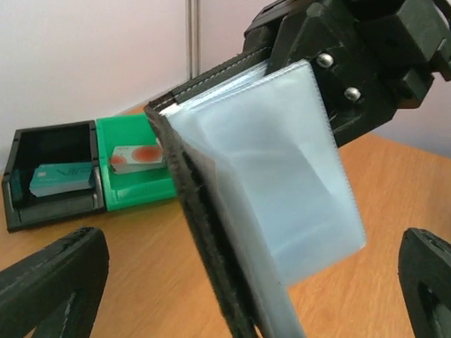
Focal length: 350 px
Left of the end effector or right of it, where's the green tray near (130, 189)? left
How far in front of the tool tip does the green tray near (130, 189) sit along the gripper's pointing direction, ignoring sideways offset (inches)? roughly 13.3in
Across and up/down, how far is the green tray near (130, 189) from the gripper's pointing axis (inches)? left by 7.1in; down by 9.2in
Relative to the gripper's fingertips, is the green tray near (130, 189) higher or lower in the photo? higher
